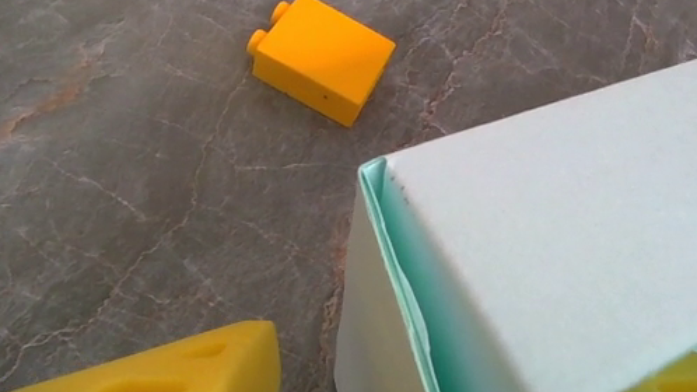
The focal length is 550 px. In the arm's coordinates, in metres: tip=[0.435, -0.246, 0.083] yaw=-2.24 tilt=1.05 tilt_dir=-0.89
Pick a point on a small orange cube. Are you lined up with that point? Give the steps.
Small orange cube: at (322, 58)
Going straight down, the gripper lands at: (417, 346)
Offset right in the image: about -0.014 m
Offset up in the image: about 0.100 m
Image right, in the arm's axes = (cos(yaw), sin(yaw)) = (cos(-2.24), sin(-2.24)) = (-0.620, -0.784)
Image up, in the arm's axes = (-sin(yaw), cos(yaw)) = (0.784, -0.620)
Move = offset right * image right + offset up * image up = -0.014 * (-0.620, -0.784) + 0.100 * (0.784, -0.620) = (0.087, -0.051) m
New position = tip + move = (0.435, -0.246) + (0.087, -0.051) = (0.522, -0.297) m
Distance to move = sqrt(0.087^2 + (-0.051)^2) = 0.101 m
Lined up (within 0.02 m)? 0.101 >= 0.02, so no
